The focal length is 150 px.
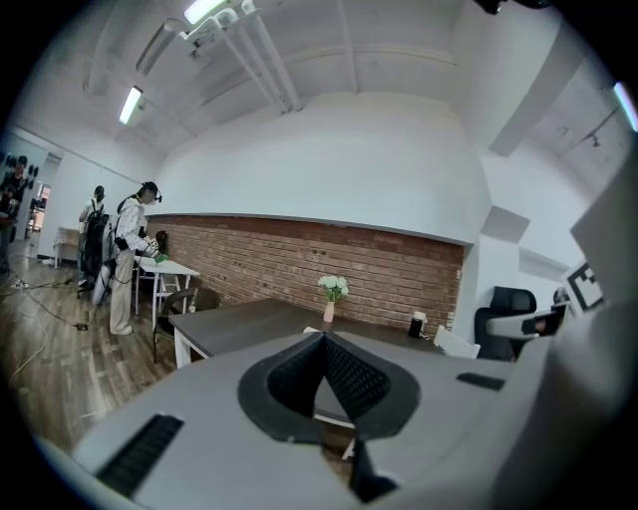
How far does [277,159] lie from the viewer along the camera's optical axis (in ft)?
4.048

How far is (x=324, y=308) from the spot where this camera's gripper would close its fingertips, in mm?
1028

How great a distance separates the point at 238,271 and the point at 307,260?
70.9 centimetres

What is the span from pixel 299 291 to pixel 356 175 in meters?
0.975

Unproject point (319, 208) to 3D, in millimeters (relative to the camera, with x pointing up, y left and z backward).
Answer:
(337, 9, -1053)

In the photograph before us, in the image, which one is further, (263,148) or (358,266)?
(263,148)

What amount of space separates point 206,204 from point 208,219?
0.210 m

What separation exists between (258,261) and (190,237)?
1.272 metres

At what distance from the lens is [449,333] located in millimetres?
637

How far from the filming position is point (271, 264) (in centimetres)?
124.6

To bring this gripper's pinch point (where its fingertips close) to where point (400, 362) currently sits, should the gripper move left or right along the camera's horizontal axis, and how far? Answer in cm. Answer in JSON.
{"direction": "right", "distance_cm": 3.3}

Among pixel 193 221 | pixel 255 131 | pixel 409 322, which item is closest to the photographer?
pixel 409 322

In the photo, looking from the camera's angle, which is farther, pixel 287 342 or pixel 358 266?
pixel 358 266

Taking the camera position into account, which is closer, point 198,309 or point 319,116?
point 198,309

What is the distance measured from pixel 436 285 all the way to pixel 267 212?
139.5 centimetres

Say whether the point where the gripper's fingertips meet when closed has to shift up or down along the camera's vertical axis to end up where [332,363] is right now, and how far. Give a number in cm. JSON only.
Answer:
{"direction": "down", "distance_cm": 2.1}

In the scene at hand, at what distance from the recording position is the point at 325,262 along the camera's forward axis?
1129 millimetres

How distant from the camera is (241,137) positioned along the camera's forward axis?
1468 mm

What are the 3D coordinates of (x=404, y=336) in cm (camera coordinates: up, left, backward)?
(-49.7, -51.2, -79.1)

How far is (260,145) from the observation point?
1.337m

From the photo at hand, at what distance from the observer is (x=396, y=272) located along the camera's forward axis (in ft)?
3.247

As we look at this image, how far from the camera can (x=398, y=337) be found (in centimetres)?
77.2

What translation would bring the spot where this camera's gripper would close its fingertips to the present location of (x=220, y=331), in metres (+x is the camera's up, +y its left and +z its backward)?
(-0.246, 0.401, -0.383)

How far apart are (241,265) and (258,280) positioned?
0.824 ft

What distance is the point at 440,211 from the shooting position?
0.833m

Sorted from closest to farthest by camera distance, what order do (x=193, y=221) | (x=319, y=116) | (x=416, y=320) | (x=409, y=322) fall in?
(x=416, y=320) → (x=409, y=322) → (x=319, y=116) → (x=193, y=221)

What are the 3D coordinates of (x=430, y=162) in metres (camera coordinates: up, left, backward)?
(0.699, -0.823, -0.880)
